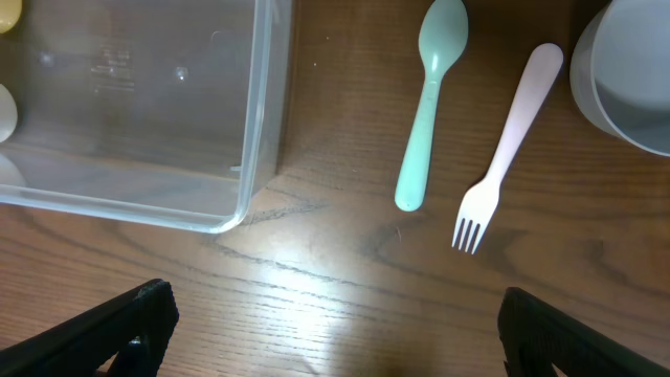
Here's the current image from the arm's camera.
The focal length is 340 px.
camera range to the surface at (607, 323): 10.6in.
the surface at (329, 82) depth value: 10.3in.
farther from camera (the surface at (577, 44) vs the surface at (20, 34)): The surface at (20, 34).
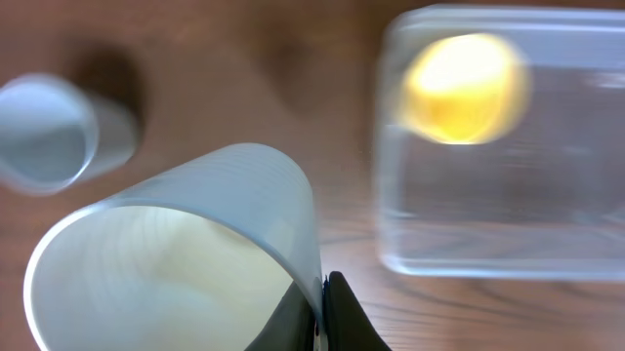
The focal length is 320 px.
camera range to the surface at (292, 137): 12.5in.
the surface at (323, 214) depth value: 12.9in.
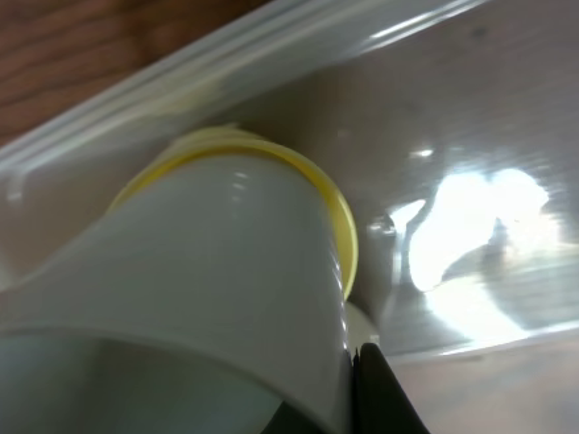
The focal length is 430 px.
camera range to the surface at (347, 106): 7.2in.
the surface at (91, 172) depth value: 9.4in.
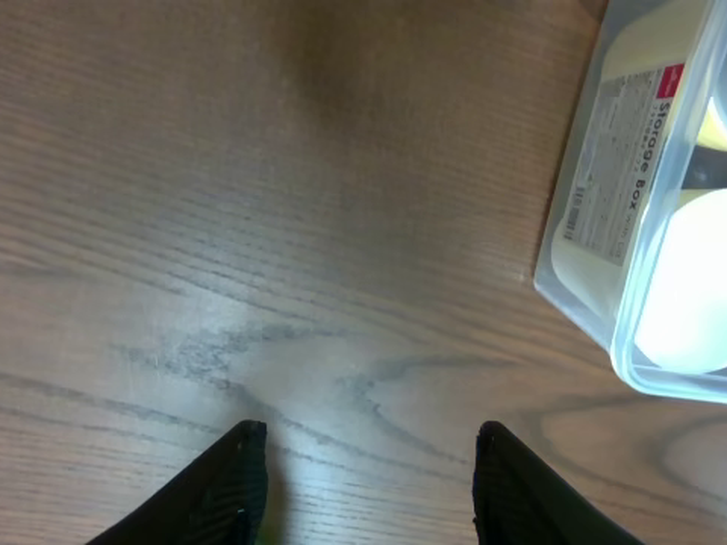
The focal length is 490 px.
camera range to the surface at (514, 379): 11.8in.
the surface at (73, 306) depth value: 9.9in.
